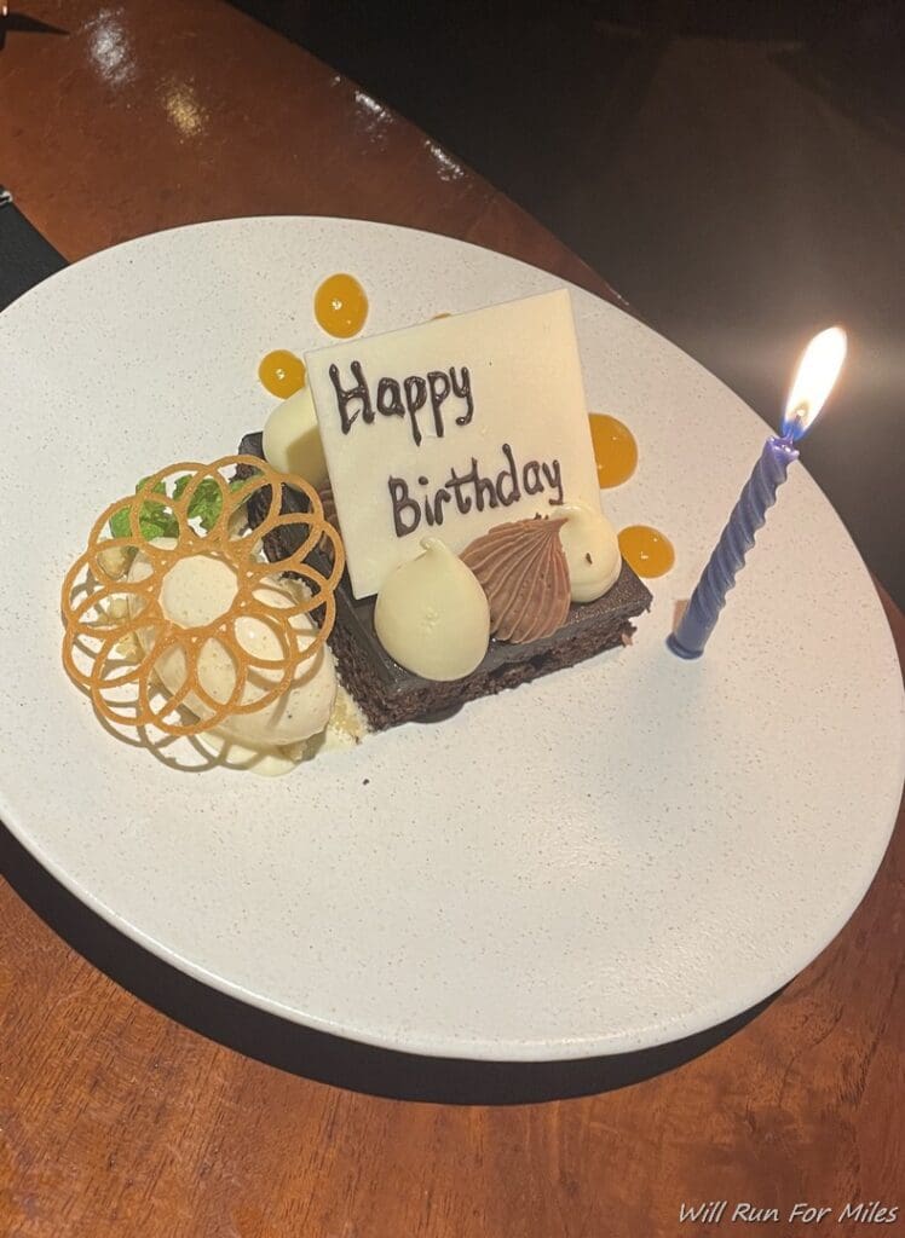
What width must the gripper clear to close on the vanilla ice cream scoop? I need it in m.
About 0.038 m
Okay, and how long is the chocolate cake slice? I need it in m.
About 0.101 m
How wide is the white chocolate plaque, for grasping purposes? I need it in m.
About 0.073 m
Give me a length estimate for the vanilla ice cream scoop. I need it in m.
About 0.064 m
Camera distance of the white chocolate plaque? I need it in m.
About 0.449 m
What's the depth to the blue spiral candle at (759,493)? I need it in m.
About 0.438 m
